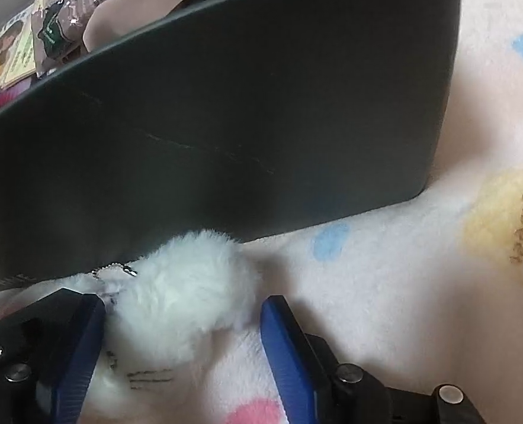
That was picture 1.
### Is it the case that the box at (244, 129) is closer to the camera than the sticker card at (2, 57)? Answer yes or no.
Yes

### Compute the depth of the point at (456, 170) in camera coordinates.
12.3 cm

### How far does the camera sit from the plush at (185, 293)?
12.2 cm

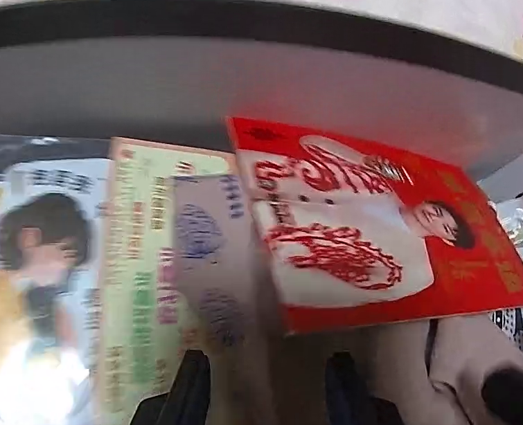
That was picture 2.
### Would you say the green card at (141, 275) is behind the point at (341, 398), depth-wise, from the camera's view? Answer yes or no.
Yes

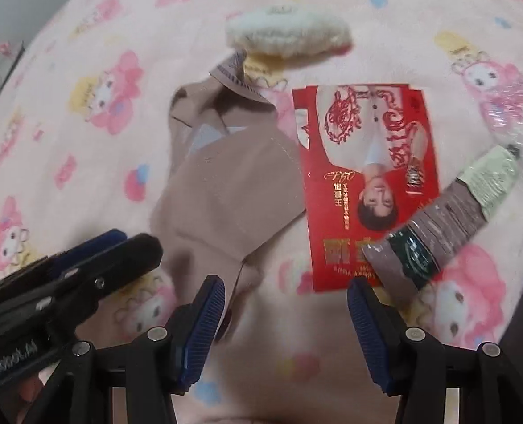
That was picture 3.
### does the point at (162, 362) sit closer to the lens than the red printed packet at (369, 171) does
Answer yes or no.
Yes

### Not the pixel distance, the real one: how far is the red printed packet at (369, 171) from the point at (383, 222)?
3.3 cm

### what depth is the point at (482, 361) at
5.1 cm

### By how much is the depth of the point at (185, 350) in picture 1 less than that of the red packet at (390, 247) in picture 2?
2.1 cm

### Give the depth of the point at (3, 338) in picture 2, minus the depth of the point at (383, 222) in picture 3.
-3.8 cm

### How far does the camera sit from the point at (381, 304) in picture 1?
12.1 cm

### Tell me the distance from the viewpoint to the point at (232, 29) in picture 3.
18.9 cm

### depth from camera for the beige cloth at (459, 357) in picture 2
13.0 cm

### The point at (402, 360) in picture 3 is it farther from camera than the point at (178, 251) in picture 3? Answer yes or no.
No

